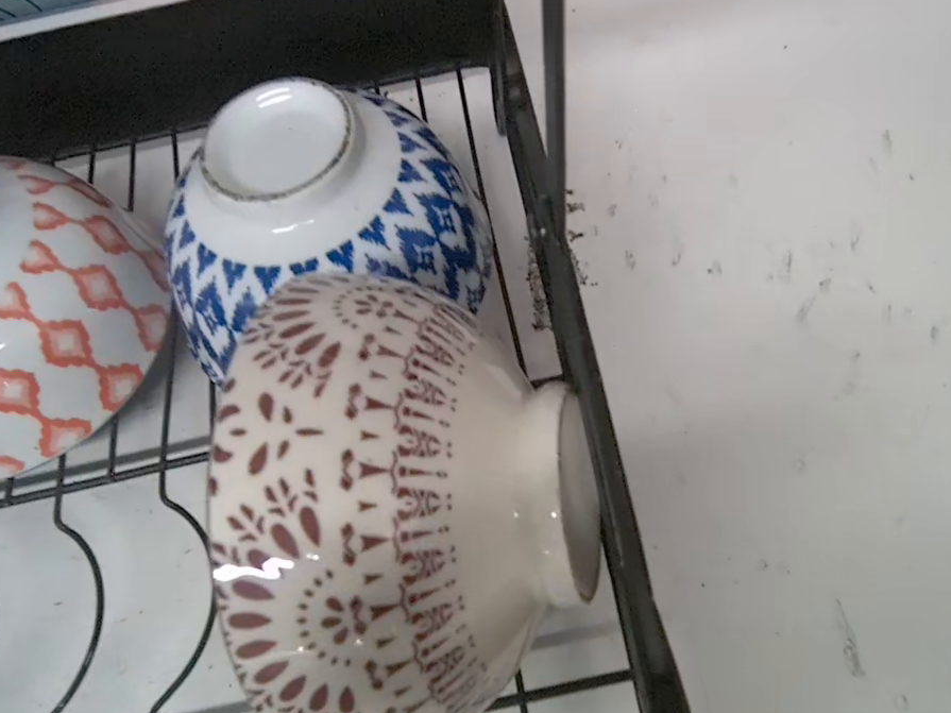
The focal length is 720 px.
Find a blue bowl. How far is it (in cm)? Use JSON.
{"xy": [364, 233], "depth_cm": 21.2}
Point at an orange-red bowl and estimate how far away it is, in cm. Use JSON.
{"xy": [0, 341], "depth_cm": 21.7}
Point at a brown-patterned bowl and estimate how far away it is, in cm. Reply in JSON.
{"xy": [364, 539], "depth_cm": 13.2}
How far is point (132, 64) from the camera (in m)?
0.285
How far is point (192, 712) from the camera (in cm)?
20.8
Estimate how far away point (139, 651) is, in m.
0.220
